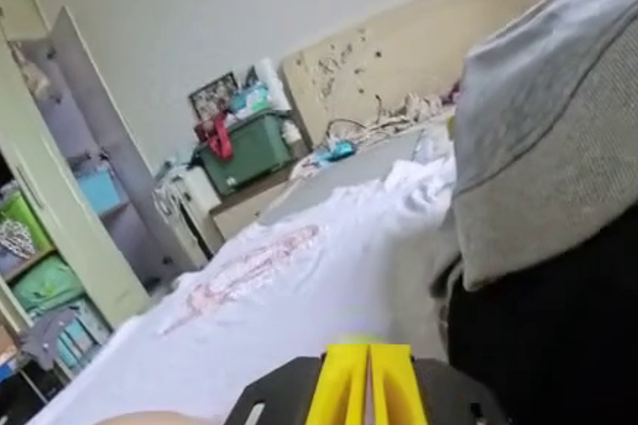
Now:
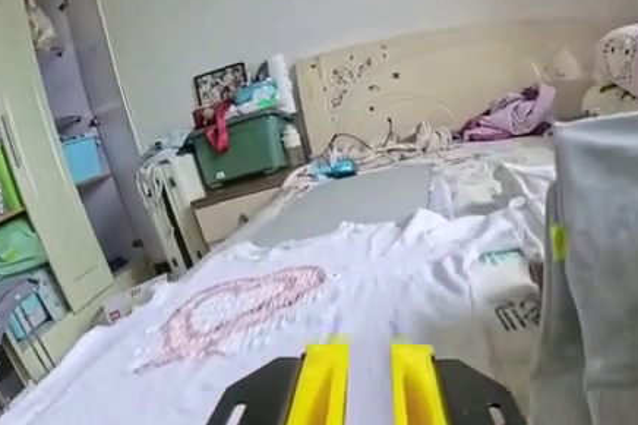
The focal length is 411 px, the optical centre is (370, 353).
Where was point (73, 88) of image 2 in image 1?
[78, 129]
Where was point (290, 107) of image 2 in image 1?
[284, 105]
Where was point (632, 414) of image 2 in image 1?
[474, 202]
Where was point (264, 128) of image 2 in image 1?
[263, 129]
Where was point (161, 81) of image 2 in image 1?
[157, 104]
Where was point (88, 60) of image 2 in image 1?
[86, 101]
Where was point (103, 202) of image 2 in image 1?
[127, 228]
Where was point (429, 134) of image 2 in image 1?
[418, 103]
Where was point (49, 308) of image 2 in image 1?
[93, 333]
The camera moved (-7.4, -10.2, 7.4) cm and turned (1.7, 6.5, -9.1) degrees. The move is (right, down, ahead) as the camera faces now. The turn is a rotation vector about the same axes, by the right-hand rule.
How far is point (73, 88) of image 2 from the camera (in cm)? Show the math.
Same point in image 1: (78, 129)
Lens distortion: too large to triangulate
Depth ≈ 231.8 cm
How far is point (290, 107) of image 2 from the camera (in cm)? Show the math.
Same point in image 1: (284, 105)
Lens distortion: too large to triangulate
Depth ≈ 231.2 cm
